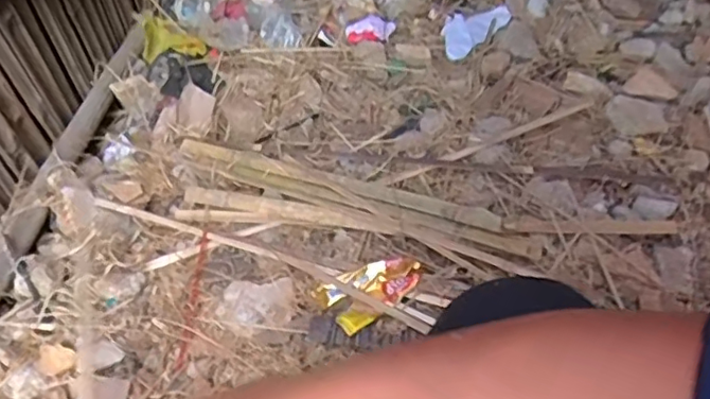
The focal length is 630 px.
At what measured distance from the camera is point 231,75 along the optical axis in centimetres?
127.1

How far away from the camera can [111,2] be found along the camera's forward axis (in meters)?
1.344

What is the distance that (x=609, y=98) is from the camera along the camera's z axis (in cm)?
111.7

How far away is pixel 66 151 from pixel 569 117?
0.868m

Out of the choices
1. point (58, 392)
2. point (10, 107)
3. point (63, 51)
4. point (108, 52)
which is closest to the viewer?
point (58, 392)

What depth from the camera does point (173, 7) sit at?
1.423 metres

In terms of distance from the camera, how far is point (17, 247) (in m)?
0.923

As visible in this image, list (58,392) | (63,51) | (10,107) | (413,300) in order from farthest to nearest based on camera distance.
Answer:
(63,51)
(10,107)
(413,300)
(58,392)

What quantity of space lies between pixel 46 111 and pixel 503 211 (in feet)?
2.603

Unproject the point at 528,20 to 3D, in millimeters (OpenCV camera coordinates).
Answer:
(359, -370, 1307)

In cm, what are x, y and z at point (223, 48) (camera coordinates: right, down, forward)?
(-27.1, -31.0, 129.3)

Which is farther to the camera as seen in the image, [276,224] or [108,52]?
[108,52]

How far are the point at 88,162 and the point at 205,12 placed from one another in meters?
0.468

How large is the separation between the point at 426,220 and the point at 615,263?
0.926 feet

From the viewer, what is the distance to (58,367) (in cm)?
82.8

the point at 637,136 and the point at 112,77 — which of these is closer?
the point at 637,136

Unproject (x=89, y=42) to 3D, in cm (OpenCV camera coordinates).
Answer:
(-51.9, -30.5, 123.1)

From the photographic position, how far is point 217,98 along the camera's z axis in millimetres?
1227

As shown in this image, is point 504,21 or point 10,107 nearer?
point 10,107

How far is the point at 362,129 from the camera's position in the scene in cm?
111.6

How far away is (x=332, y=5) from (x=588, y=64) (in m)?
0.557

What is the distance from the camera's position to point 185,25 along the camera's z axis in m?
1.350

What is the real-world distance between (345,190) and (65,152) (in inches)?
18.86
